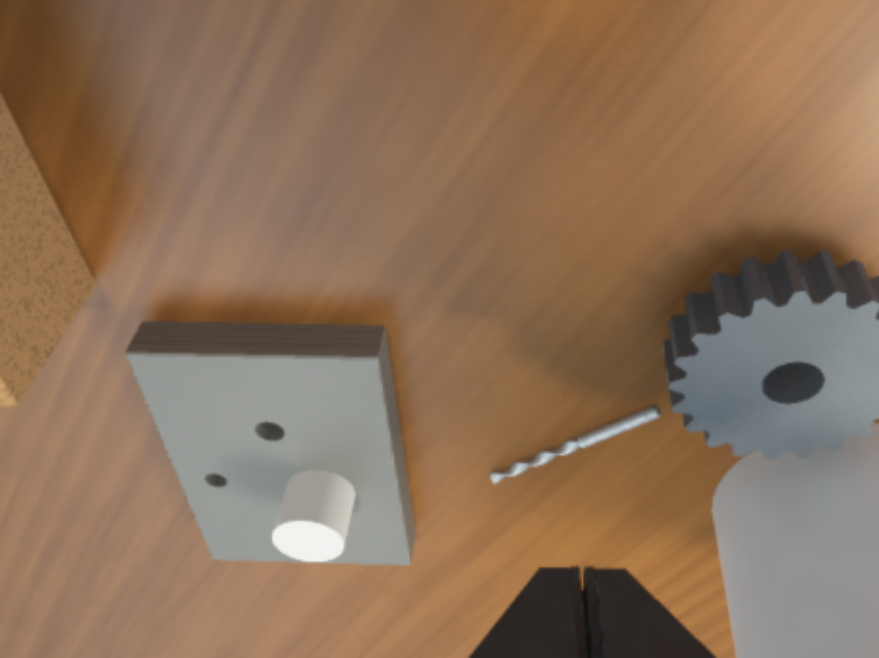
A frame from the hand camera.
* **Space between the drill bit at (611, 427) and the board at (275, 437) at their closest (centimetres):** 2.5
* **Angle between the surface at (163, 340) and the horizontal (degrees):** 90
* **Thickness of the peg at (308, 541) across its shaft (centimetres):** 1.9
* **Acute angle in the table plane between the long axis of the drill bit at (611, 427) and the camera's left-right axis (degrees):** 39
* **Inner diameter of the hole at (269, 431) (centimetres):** 0.8
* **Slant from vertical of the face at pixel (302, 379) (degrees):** 90
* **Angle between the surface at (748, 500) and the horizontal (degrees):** 90
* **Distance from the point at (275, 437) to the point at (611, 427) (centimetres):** 9.0
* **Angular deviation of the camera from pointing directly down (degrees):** 44
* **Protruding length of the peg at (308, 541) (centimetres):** 1.6
